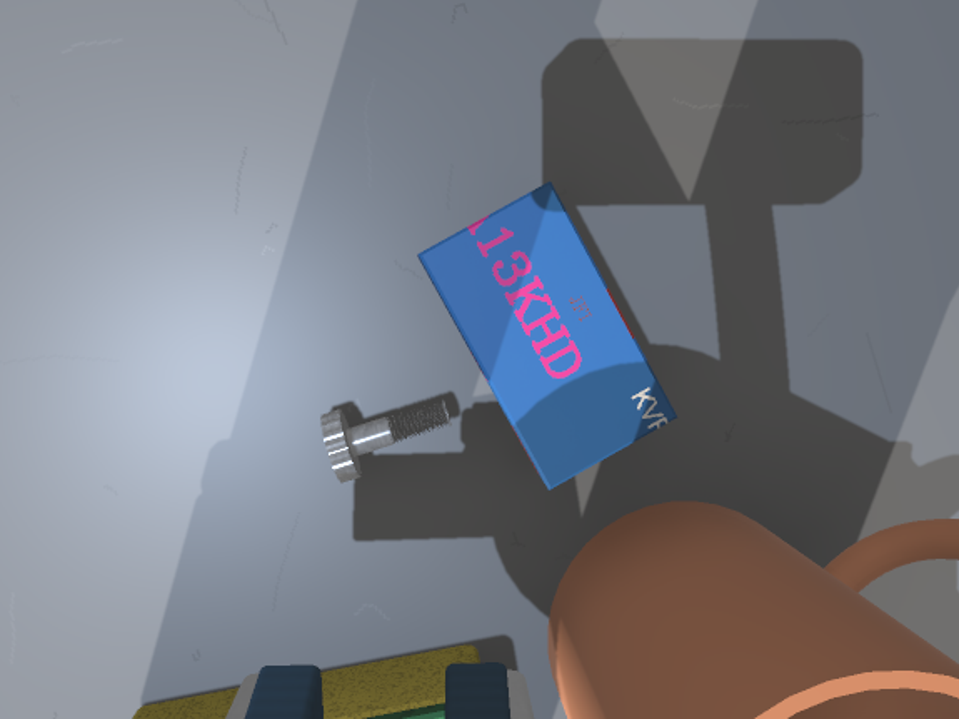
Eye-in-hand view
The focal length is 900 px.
Q: how far r the fingers from the box at pixel (547, 336)
Measure in inches. Digits only.
A: 5.0
Q: sideways offset the mug vs gripper
Measure in inches.
A: right: 2.6
Q: Which way, and how far, should the hand shift sideways to be centered on the bolt? Measure in inches.
A: left: 0.5
Q: how far left or right do the fingers have to go to be in line with point (461, 444)
Measure in inches.
A: right: 0.4
Q: Does point (247, 658) lie left or right of the jaws?
A: left
